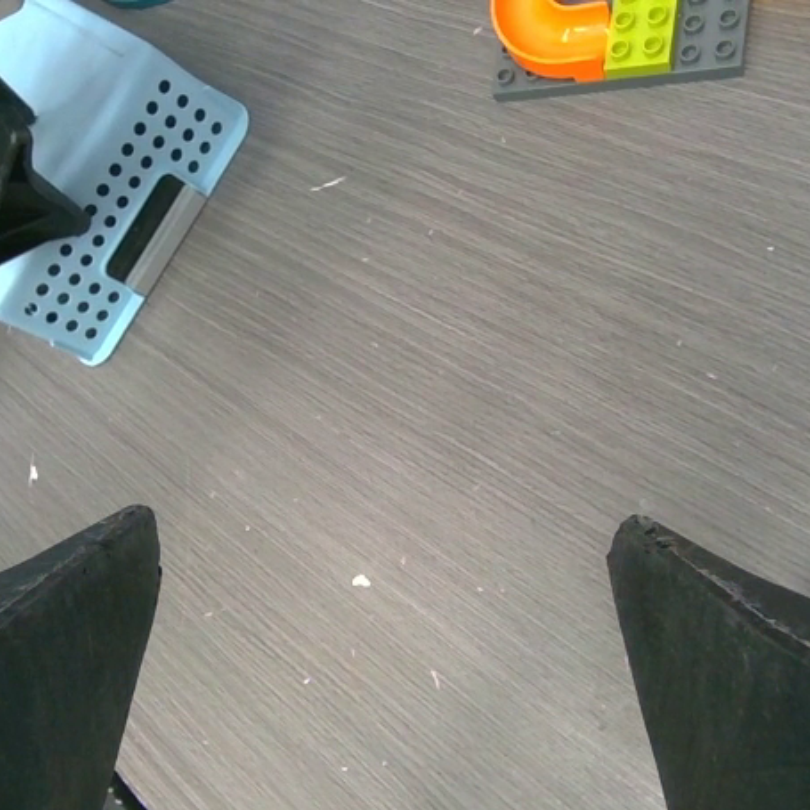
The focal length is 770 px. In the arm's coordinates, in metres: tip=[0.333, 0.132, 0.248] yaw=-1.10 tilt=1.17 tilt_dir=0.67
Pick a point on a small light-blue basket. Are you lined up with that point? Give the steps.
Small light-blue basket: pixel (137, 125)
Where the gripper would land if it went straight down: (607, 590)
Offset right in the image ≈ -0.249 m
Offset up in the image ≈ 0.284 m
Image right, in the arm's axes = (cos(yaw), sin(yaw)) = (cos(-1.10), sin(-1.10)) = (0.454, -0.891)
Image up, in the arm's axes = (-sin(yaw), cos(yaw)) = (0.891, 0.454)
Move = offset right × image right + offset up × image up = -0.249 × (0.454, -0.891) + 0.284 × (0.891, 0.454) = (0.140, 0.351) m
Target = tip + move = (0.333, 0.132) + (0.140, 0.351) = (0.473, 0.483) m
Distance to move = √(0.140² + 0.351²) = 0.378 m
Lined up (within 0.02 m)? 0.378 ≥ 0.02, so no
